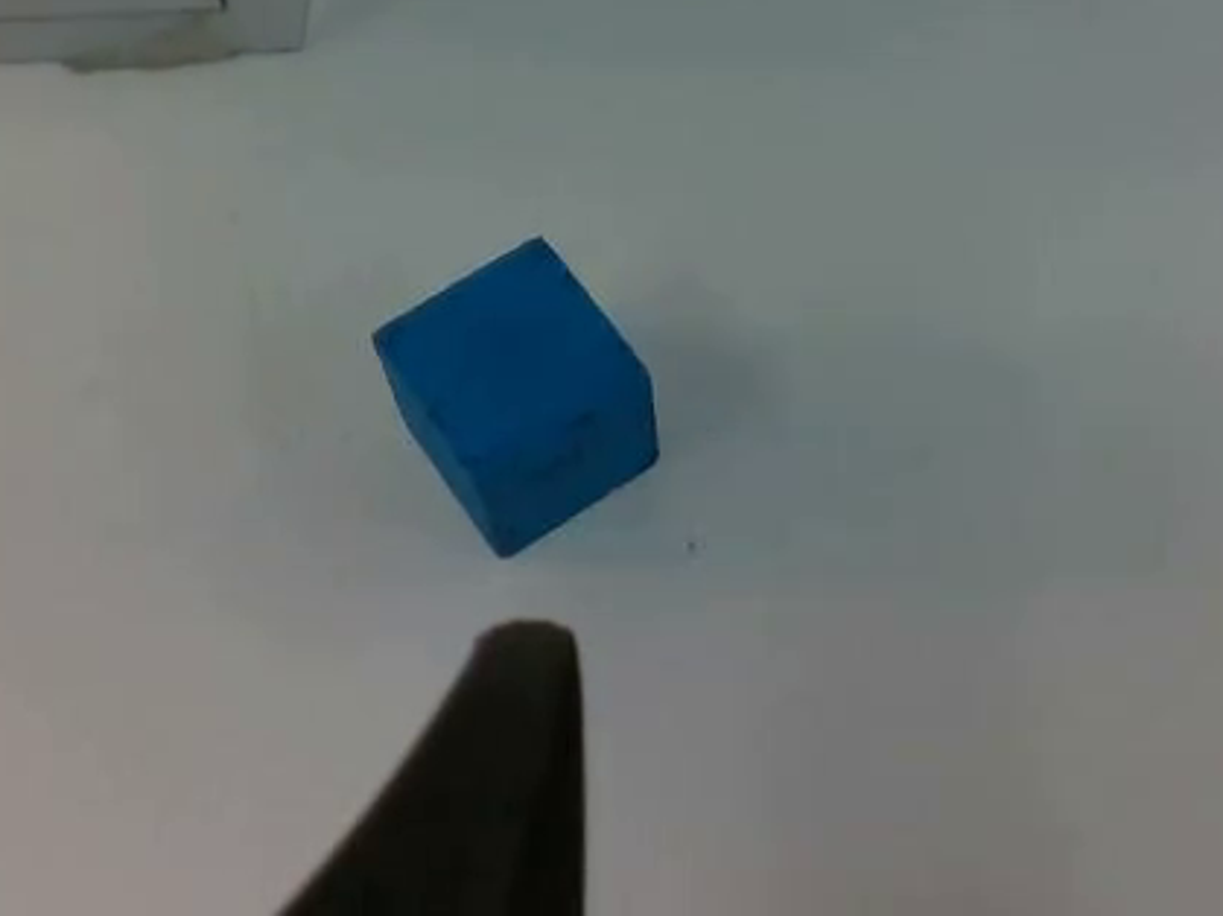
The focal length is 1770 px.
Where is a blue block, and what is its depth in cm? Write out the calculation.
Position in the image: (518, 395)
Endpoints: (453, 283), (593, 502)
Size in pixels = sqrt((593 - 453)^2 + (502 - 283)^2) = 260 px
Physical size: about 6.6 cm
Depth = focal length * physical size / size in pixels = 1770 * 6.6 / 260 = 44.9 cm
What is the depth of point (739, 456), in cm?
45.9
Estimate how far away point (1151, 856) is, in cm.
40.0
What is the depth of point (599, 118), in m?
0.520
